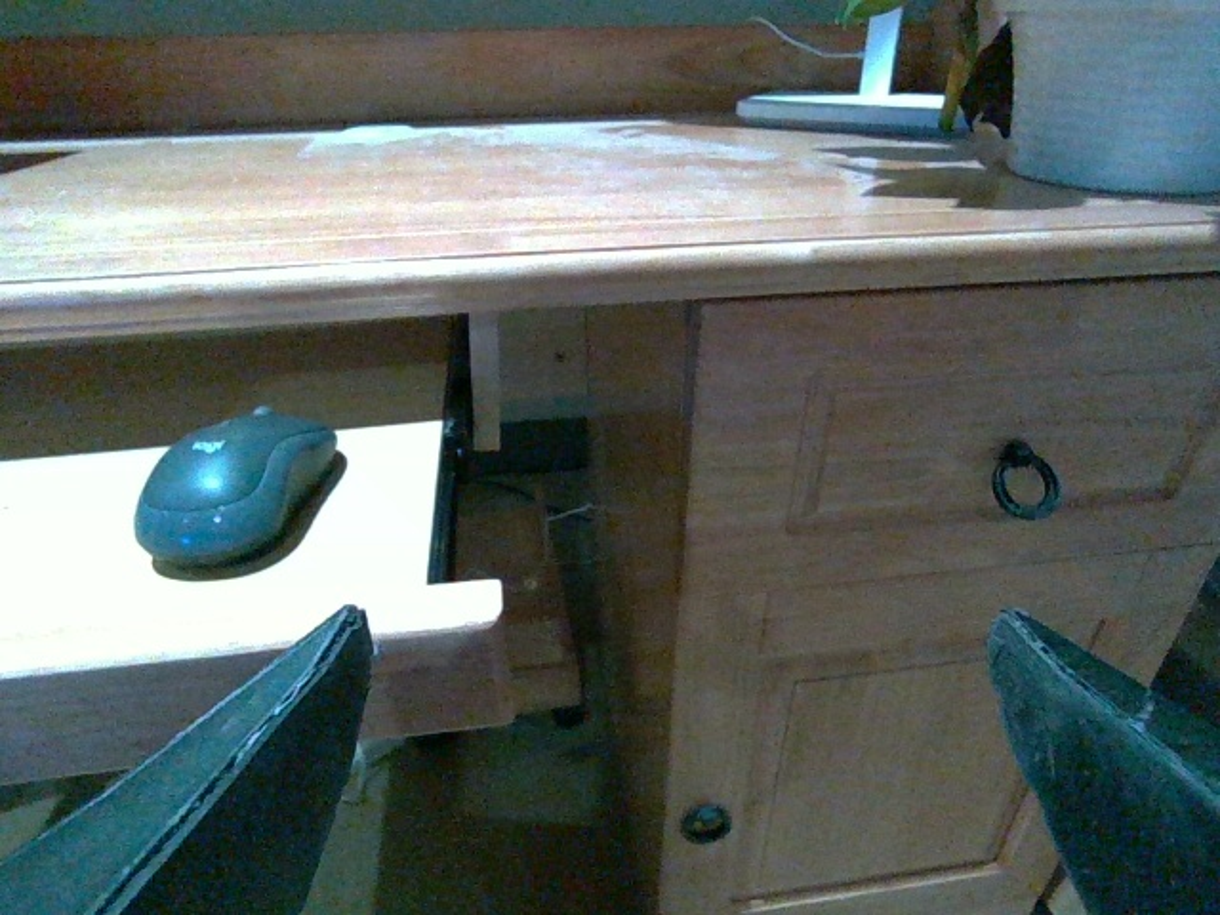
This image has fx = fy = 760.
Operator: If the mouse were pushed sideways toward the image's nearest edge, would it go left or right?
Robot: left
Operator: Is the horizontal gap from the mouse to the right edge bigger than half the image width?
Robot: yes
